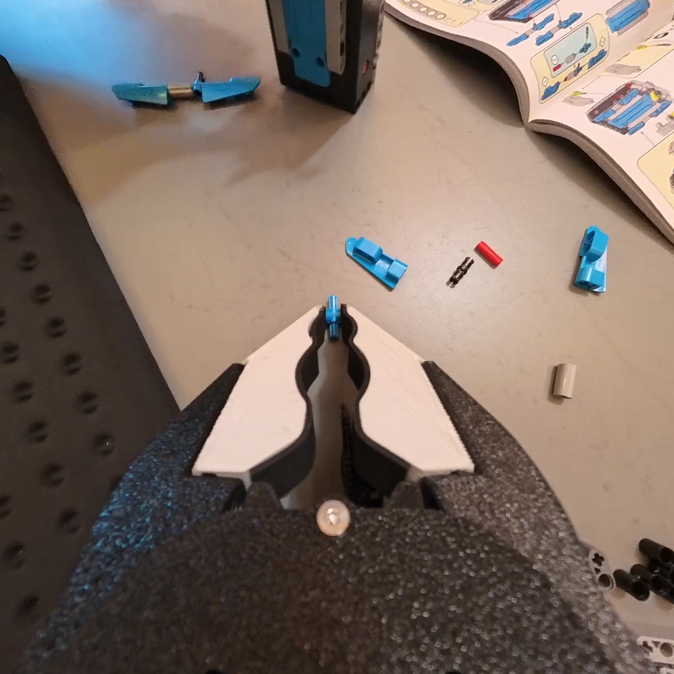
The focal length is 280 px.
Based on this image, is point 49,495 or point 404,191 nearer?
point 49,495

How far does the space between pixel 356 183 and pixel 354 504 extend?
17.8 centimetres

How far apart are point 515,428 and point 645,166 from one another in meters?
0.16

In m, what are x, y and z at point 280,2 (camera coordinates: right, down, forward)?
(-0.029, -0.170, 0.144)

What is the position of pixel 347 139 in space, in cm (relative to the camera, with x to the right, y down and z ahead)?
(0.7, -12.7, 18.2)

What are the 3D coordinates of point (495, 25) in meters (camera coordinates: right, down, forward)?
(0.096, -0.189, 0.172)

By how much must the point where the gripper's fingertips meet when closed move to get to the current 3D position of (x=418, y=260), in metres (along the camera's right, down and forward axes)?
(0.047, -0.028, 0.008)

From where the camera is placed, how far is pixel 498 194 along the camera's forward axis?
0.17 m

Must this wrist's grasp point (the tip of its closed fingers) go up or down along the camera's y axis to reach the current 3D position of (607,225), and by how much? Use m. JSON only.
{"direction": "up", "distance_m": 0.048}

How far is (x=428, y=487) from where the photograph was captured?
2.40 inches

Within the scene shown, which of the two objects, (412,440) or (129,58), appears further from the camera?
(129,58)

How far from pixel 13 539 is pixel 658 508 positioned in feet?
0.92

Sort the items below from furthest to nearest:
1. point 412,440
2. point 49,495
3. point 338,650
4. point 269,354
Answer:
point 49,495 > point 269,354 > point 412,440 > point 338,650

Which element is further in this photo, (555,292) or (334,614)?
(555,292)

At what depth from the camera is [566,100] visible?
6.72 inches

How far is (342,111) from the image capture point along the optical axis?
0.19 meters

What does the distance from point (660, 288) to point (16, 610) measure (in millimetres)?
329

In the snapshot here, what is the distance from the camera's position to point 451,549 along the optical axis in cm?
4.7

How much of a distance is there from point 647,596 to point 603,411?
0.07 meters

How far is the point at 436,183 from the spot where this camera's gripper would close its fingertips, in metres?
0.10

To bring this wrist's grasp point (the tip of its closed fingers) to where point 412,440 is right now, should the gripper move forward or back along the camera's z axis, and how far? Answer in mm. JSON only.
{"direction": "back", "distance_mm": 82}

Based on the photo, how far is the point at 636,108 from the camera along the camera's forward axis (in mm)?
158

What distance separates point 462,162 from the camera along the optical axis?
173 millimetres

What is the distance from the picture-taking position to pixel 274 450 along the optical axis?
67mm

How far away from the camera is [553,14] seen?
168 mm

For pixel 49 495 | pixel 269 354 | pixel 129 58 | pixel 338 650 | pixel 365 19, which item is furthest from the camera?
pixel 129 58

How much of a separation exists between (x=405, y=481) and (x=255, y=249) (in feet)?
0.48
